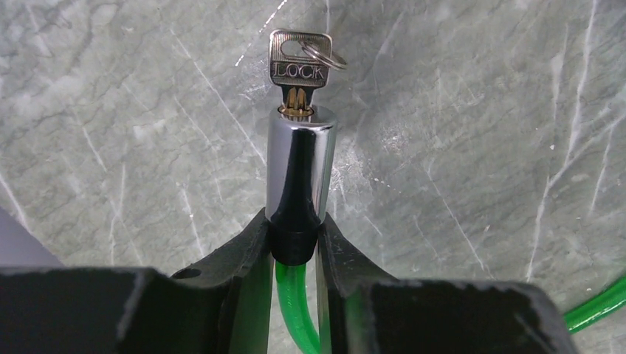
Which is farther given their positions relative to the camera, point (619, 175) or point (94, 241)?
point (94, 241)

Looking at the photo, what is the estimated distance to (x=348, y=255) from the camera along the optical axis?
3.54 inches

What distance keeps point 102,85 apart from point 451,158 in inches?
8.17

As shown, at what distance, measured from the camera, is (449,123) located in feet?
0.59

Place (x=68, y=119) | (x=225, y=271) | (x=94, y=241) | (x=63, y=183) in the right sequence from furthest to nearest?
(x=94, y=241), (x=63, y=183), (x=68, y=119), (x=225, y=271)

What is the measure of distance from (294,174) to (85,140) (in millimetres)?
167

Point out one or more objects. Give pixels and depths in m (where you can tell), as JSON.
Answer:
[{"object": "small split ring", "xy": [328, 61]}, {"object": "key", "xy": [299, 63], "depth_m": 0.102}, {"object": "chrome lock barrel", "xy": [301, 166], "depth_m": 0.104}, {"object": "green cable", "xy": [291, 310]}]

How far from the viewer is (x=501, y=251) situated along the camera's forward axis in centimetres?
21.8

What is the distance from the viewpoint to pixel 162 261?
0.792 ft

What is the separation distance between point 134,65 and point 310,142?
13.3cm

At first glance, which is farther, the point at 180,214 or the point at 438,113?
the point at 180,214

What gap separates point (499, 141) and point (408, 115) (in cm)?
5.6

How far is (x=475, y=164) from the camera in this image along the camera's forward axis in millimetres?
190

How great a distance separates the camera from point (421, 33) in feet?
0.52

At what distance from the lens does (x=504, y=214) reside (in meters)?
0.20

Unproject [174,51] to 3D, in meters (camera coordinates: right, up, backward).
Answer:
(-0.074, 0.068, -0.170)

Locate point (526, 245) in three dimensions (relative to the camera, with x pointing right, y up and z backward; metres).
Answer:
(0.146, -0.045, -0.215)

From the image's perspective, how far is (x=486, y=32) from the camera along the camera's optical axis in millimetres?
157
